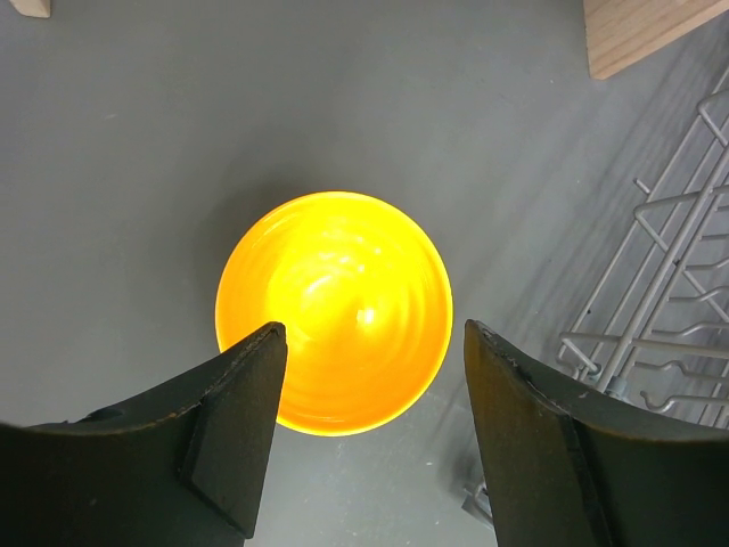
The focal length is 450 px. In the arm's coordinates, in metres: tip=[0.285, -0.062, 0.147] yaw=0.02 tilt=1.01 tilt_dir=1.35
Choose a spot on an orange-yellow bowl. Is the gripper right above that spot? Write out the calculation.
Orange-yellow bowl: pixel (333, 311)
Spot straight below the gripper: (304, 325)
Error right in the image ≈ 0.016 m
Error up in the image ≈ 0.008 m
Image right, in the arm's axes = (cos(yaw), sin(yaw)) = (cos(0.02), sin(0.02)) = (1.000, 0.020)
Image up, in the arm's axes = (-sin(yaw), cos(yaw)) = (-0.020, 1.000)
Move = error right × image right + error up × image up = 0.016 × (1.000, 0.020) + 0.008 × (-0.020, 1.000) = (0.016, 0.008) m
Target = tip + move = (0.285, -0.062) + (0.016, 0.008) = (0.301, -0.054) m
Distance to move = √(0.016² + 0.008²) = 0.018 m
Lined up (within 0.02 m)? 0.018 < 0.02, so yes
